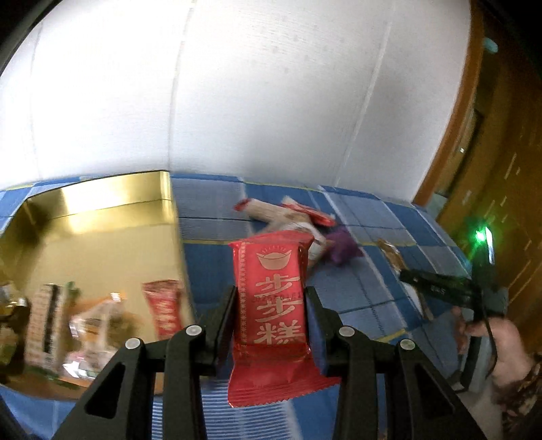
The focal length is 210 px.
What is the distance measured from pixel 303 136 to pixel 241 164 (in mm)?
145

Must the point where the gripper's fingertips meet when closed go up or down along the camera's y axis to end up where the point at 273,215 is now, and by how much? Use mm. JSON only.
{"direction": "up", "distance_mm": 64}

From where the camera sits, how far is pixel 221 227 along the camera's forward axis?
0.915ft

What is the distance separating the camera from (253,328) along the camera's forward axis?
0.319ft

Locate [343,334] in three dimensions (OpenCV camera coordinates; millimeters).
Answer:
(29, 39, 72)

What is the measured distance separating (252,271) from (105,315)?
0.128m

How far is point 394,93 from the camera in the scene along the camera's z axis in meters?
0.349

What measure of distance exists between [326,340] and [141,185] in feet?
0.977

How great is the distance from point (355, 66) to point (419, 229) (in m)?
0.414

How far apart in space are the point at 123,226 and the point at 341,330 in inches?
10.94

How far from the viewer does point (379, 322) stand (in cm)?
21.1

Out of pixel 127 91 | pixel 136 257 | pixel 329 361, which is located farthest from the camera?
pixel 127 91

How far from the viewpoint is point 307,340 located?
0.305ft

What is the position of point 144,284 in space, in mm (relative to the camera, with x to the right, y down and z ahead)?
(-119, 47, 173)

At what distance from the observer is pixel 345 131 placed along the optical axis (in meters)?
0.413

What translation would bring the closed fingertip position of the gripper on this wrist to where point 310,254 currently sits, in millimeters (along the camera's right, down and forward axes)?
(48, -14, 104)

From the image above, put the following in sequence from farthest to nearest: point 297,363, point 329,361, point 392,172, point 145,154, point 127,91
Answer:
1. point 392,172
2. point 145,154
3. point 127,91
4. point 297,363
5. point 329,361

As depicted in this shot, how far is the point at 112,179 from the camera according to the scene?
22.7cm

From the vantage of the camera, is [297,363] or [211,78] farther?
[211,78]

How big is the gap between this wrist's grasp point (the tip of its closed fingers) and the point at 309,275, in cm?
12.9

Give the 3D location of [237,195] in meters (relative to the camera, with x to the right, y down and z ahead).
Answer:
(-0.051, -0.068, 0.344)

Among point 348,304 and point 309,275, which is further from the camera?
point 309,275

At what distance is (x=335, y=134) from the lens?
414mm

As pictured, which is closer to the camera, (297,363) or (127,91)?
(297,363)

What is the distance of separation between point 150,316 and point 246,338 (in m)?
0.122

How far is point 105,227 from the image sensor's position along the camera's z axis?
22.3cm

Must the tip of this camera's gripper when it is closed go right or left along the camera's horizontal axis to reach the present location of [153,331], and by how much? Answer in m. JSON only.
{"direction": "left", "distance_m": 0.102}
